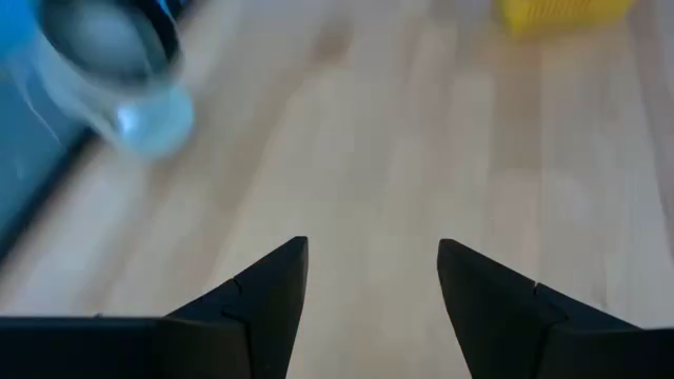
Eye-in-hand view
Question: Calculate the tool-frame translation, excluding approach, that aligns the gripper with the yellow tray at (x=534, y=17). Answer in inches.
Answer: 8.4 in to the right, 4.5 in up

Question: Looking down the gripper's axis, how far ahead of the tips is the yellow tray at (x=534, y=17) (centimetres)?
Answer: 34.0 cm

